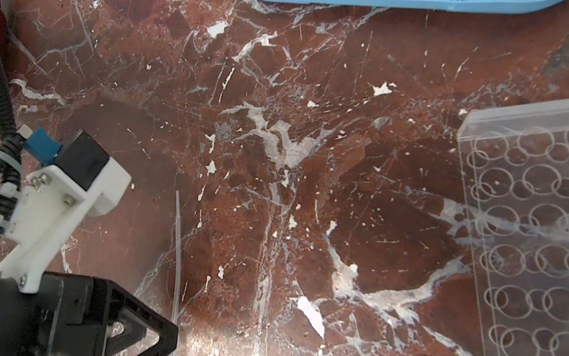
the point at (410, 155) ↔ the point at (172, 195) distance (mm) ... 189
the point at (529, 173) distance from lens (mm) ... 229
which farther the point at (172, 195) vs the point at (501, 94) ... point at (172, 195)
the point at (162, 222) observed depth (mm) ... 287
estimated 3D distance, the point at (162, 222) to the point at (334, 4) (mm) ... 222
